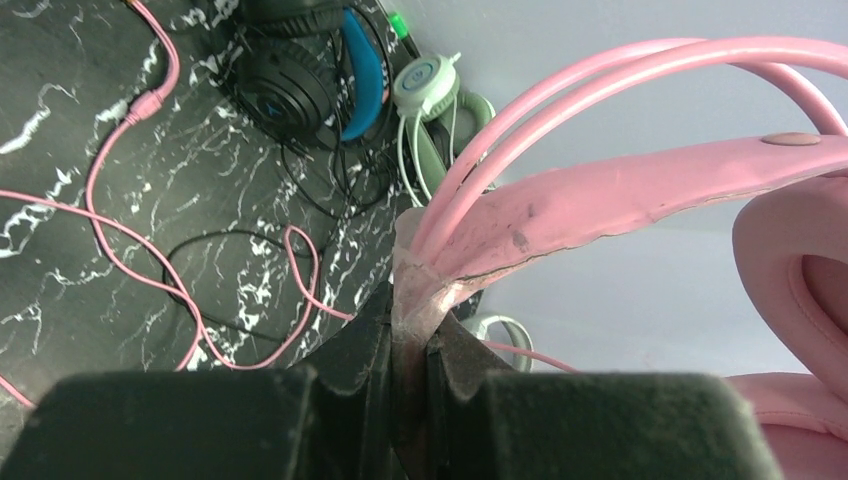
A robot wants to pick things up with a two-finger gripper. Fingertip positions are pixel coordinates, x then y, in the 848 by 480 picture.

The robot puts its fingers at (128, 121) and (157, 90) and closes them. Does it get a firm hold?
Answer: No

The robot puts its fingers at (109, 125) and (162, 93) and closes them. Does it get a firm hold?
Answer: No

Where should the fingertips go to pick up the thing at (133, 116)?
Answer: [[119, 92], [165, 118]]

